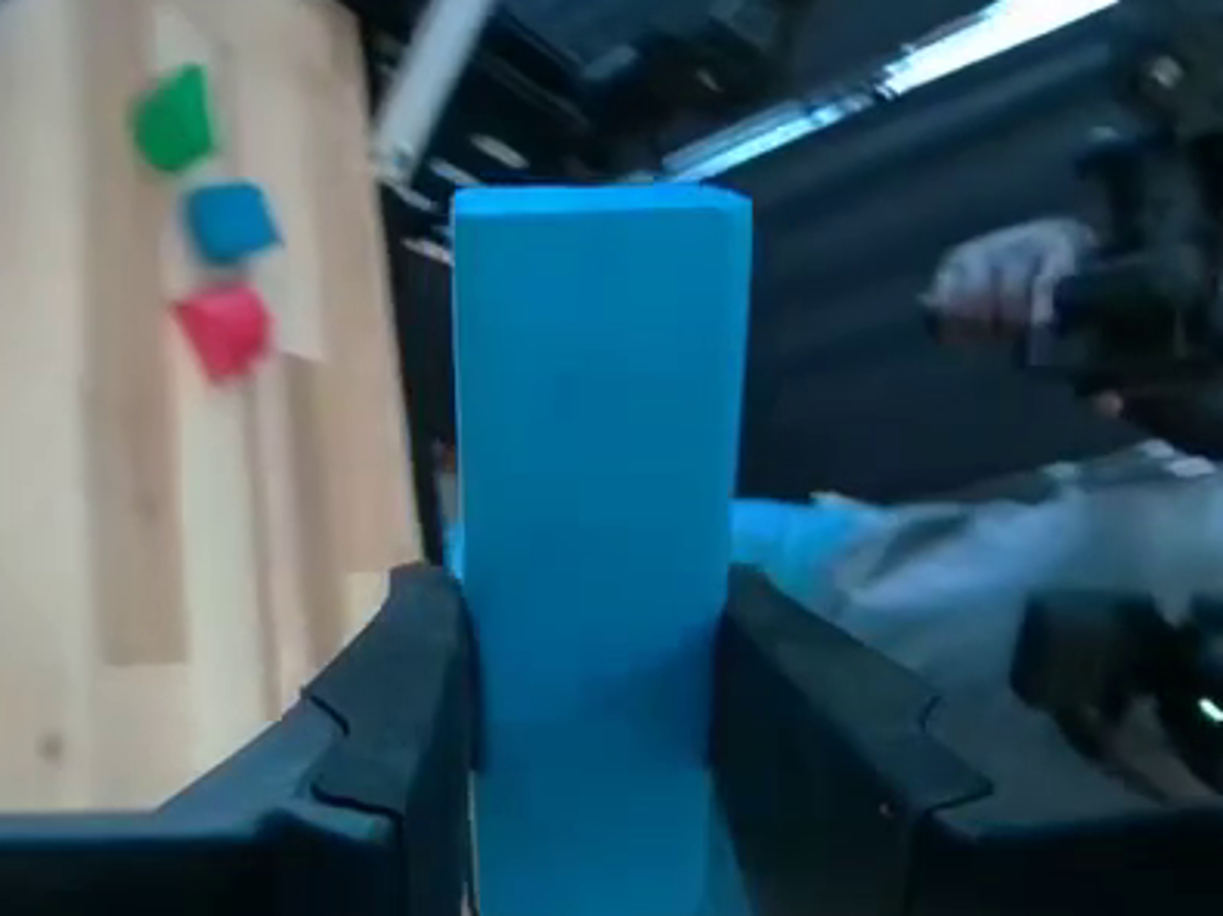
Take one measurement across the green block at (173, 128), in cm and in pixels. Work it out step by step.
True size ≈ 3.6 cm
Edge pixels: (165, 79), (180, 171)
Size in pixels = √((180 - 165)² + (171 - 79)²) = 93 px
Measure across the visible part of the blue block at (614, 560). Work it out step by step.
True size ≈ 2.4 cm
Edge pixels: (465, 560), (729, 560)
Size in pixels = 729 - 465 = 264 px
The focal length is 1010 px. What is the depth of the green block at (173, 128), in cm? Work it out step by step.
Depth = focal length · true size / size in pixels = 1010 · 3.6 / 93 = 39.1 cm
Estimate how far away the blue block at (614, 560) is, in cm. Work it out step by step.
Depth = focal length · true size / size in pixels = 1010 · 2.4 / 264 = 9.2 cm
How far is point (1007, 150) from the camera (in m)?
1.70
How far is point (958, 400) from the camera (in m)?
1.72
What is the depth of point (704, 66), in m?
0.71
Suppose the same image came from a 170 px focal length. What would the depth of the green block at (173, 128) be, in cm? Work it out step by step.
Depth = focal length · true size / size in pixels = 170 · 3.6 / 93 = 6.6 cm
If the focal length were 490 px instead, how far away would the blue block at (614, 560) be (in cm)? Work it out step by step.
Depth = focal length · true size / size in pixels = 490 · 2.4 / 264 = 4.5 cm
